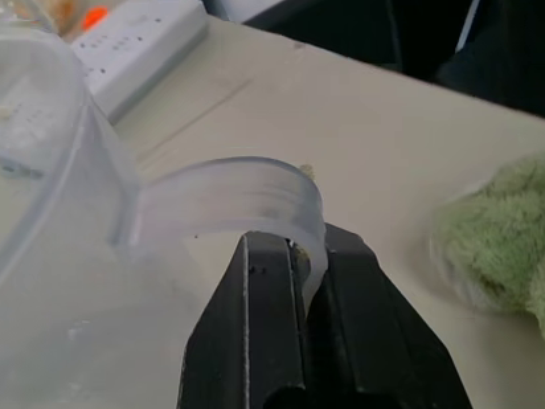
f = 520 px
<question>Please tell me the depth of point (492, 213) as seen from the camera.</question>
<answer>184 millimetres.</answer>
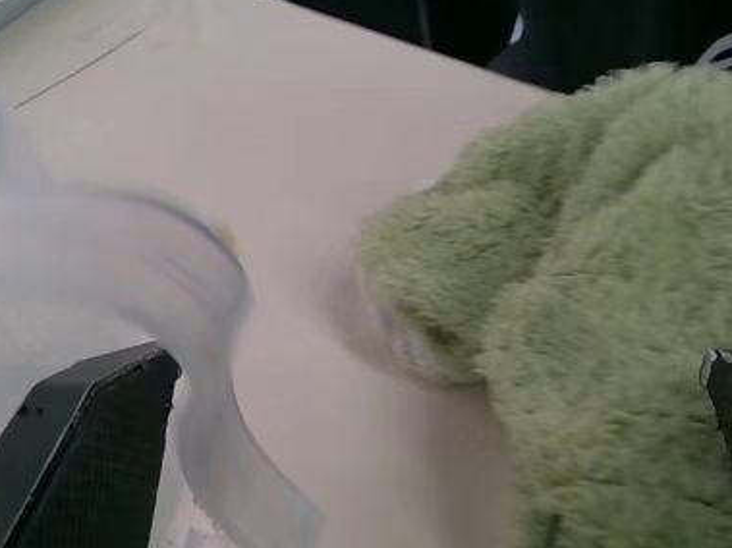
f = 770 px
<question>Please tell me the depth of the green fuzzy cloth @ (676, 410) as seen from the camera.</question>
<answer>106 millimetres.</answer>
